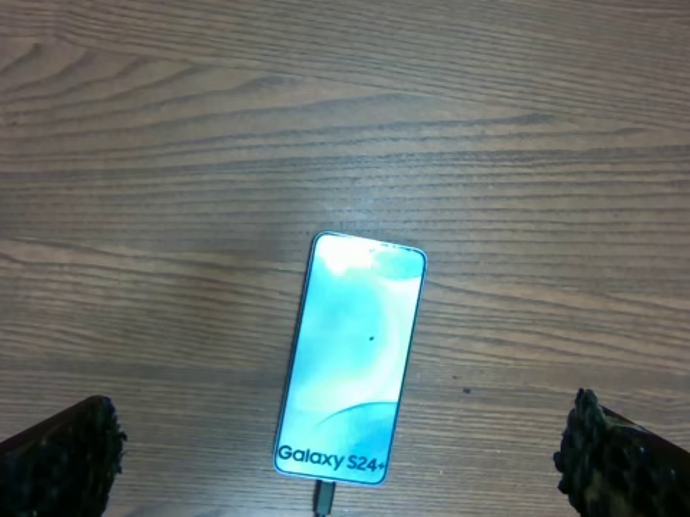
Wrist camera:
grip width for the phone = 3 inches
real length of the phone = 6 inches
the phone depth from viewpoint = 12 inches
